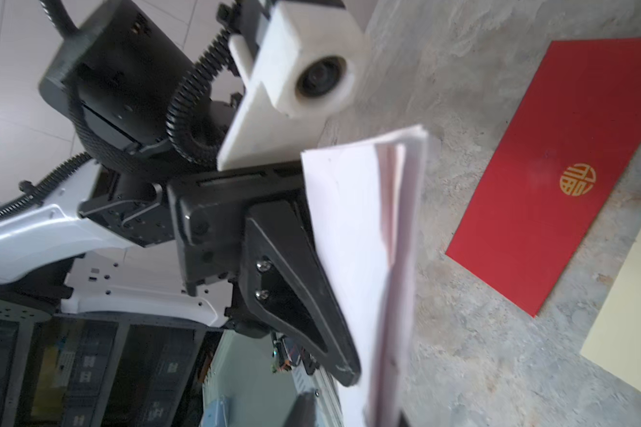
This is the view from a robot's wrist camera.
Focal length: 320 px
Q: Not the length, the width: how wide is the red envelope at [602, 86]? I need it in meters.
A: About 0.110 m.
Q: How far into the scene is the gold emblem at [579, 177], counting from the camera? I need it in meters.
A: 0.267 m or so.
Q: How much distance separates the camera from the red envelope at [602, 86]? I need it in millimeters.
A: 271 mm from the camera.
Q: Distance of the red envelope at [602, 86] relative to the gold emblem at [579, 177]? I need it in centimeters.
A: I get 7.5 cm.
